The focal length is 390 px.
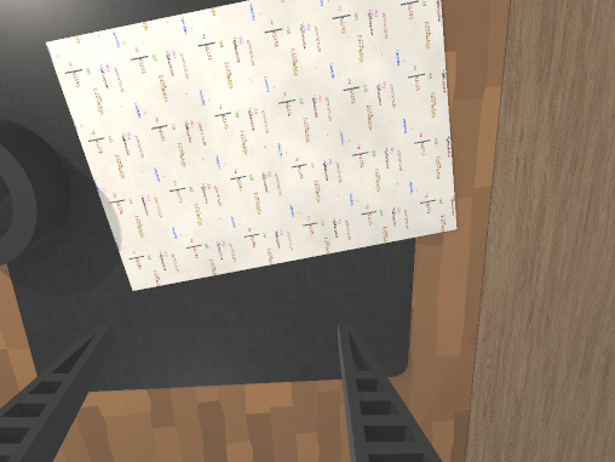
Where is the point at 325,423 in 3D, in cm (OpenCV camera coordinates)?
(1.8, 20.2, 41.8)

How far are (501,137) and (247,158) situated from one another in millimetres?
1166

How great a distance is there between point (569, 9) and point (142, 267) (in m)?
1.383

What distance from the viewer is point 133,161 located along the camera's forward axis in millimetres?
319

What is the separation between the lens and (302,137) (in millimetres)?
321

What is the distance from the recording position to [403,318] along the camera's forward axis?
0.381m

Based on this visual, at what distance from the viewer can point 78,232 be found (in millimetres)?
334

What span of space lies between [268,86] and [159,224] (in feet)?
0.487

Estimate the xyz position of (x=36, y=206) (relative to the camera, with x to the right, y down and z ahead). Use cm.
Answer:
(-19.5, -1.7, 27.8)

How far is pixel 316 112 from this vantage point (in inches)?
12.42

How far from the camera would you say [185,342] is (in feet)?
1.230

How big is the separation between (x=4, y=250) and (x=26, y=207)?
39 mm

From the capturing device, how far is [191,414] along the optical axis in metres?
0.404

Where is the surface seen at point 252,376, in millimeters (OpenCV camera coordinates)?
(-55, 144, 391)

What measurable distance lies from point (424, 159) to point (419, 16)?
4.29 inches

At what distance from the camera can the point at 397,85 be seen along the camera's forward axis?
31.3cm

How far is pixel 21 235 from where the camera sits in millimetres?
284
